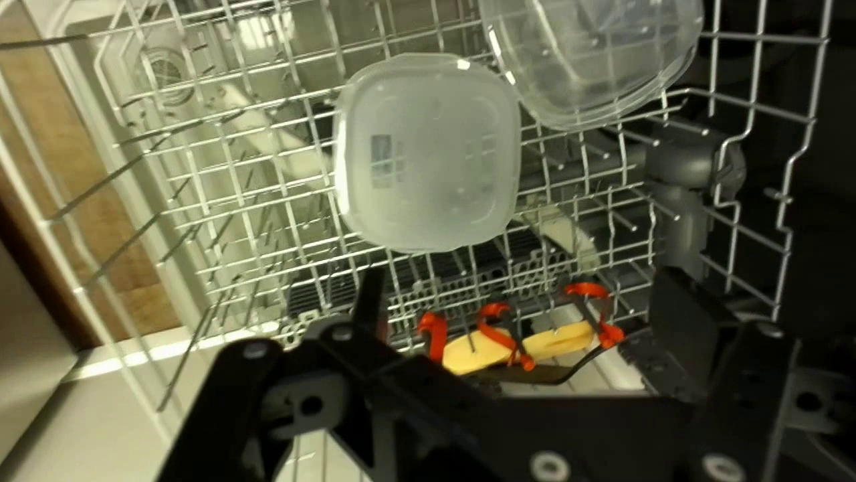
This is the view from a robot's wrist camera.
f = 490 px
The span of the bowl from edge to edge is 0.147 meters.
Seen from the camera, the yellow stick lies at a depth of 0.572 meters.
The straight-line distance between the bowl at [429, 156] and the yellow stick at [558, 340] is 0.302 meters.
